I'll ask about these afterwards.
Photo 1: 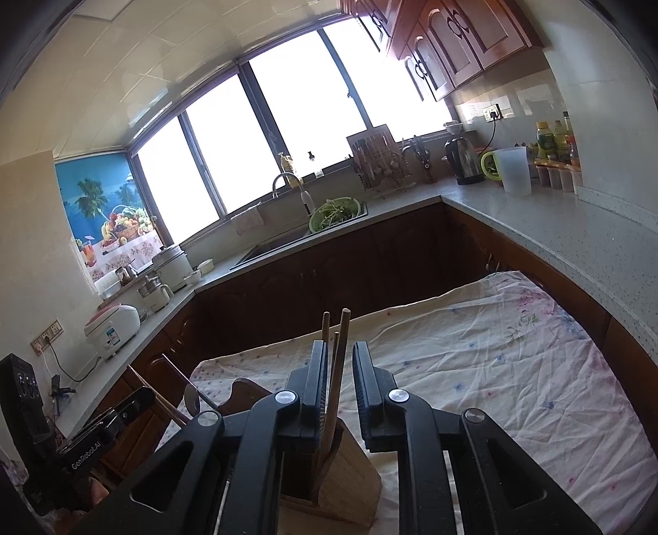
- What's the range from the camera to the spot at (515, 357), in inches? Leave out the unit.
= 10.8
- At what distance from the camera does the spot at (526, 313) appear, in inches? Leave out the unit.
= 12.8
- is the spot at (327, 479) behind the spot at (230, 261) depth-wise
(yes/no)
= no
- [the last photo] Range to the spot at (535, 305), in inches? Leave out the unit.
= 12.8
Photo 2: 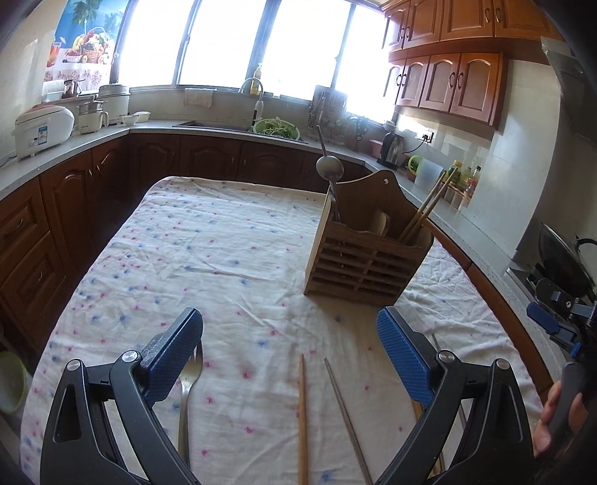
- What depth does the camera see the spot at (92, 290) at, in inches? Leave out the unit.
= 8.6
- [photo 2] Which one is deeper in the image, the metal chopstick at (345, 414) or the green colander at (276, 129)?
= green colander
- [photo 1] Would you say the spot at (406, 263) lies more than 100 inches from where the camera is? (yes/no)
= no
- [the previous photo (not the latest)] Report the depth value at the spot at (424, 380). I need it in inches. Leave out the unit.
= 12.9
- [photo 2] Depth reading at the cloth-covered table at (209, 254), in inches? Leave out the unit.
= 13.6
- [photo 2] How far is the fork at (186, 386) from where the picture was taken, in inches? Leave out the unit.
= 6.8
